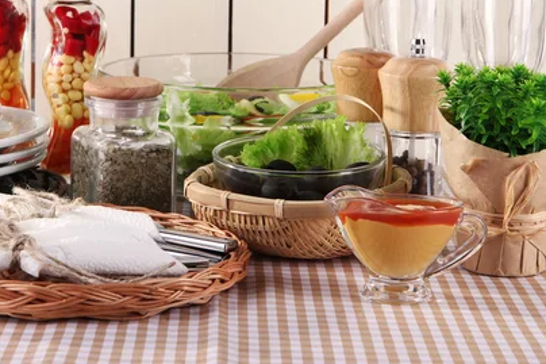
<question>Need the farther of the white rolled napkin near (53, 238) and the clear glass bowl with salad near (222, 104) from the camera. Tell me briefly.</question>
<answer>The more distant is the clear glass bowl with salad.</answer>
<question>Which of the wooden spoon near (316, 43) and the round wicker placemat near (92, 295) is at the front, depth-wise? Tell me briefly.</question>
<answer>Looks like the round wicker placemat.</answer>
